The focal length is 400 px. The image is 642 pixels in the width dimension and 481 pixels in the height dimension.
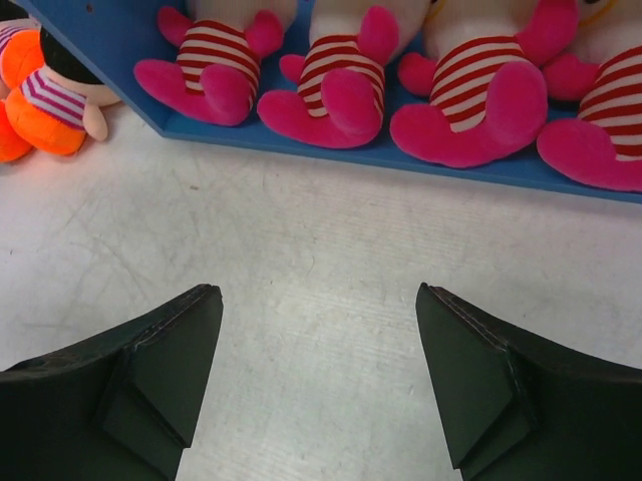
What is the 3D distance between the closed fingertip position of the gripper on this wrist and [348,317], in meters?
0.18

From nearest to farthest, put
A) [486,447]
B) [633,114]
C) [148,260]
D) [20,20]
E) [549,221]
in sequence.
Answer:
[486,447] < [633,114] < [549,221] < [148,260] < [20,20]

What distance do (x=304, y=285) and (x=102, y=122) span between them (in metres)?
0.31

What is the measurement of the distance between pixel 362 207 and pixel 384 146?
2.27 inches

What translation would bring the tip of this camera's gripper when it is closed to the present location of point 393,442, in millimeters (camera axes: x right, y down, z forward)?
(56, 126, 129)

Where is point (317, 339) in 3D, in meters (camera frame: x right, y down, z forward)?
(-0.001, 0.081, 0.319)

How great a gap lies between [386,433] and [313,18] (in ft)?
1.10

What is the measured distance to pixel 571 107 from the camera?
0.967 feet

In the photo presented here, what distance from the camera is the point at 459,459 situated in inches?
4.13

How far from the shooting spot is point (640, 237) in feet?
0.93

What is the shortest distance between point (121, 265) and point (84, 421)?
1.202 ft

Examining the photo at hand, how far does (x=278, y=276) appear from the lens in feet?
1.14

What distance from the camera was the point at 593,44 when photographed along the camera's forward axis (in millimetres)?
271

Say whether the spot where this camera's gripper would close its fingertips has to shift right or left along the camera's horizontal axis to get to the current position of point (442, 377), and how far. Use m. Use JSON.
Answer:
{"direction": "right", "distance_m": 0.041}

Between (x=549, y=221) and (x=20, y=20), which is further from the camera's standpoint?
(x=20, y=20)

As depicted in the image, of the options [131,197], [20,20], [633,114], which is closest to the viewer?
[633,114]

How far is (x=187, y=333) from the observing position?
4.45 inches

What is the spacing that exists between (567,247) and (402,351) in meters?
0.15

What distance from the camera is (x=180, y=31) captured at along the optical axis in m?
0.39

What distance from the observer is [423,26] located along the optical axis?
332 millimetres

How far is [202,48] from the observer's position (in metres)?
0.36

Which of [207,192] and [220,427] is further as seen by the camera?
[207,192]

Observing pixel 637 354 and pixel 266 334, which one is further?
pixel 266 334

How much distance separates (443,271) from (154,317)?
250mm

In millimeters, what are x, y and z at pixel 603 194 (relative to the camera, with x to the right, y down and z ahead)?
(213, -33, 293)

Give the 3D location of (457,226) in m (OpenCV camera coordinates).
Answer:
(0.113, -0.010, 0.321)

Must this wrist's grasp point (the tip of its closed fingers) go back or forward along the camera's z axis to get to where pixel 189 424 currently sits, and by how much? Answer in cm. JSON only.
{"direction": "back", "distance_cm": 3.4}
